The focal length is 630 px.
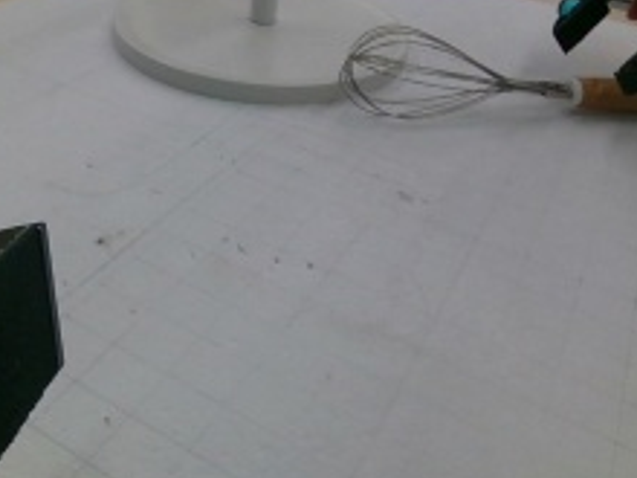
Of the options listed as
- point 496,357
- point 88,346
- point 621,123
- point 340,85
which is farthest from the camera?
point 621,123

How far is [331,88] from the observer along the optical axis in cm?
38.1

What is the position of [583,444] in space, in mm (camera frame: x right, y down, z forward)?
(89, 69, 217)

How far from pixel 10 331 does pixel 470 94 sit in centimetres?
38.3

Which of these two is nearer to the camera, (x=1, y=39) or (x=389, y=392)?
(x=389, y=392)

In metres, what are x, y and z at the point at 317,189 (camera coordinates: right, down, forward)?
(-0.001, -0.025, 0.313)

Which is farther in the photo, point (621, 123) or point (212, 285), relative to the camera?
point (621, 123)

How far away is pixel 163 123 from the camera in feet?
1.127

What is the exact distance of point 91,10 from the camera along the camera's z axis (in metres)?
0.455

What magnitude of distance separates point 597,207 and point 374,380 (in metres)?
0.176

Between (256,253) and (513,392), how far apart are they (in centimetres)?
11.6

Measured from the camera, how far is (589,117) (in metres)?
0.412

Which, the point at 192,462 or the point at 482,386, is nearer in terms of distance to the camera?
the point at 192,462

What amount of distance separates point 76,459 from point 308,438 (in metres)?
0.072

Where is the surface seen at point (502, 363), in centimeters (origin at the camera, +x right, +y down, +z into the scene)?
(6.9, 4.7, 24.0)

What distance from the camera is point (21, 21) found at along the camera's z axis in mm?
427

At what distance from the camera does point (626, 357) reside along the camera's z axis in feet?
0.825

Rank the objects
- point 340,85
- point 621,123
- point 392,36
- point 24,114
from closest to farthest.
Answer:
1. point 24,114
2. point 340,85
3. point 621,123
4. point 392,36

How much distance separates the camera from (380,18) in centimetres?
47.4

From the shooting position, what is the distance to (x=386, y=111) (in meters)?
0.385

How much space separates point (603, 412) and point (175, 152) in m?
0.226

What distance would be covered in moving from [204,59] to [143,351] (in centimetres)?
22.1

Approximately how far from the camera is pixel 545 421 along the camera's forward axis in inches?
8.77
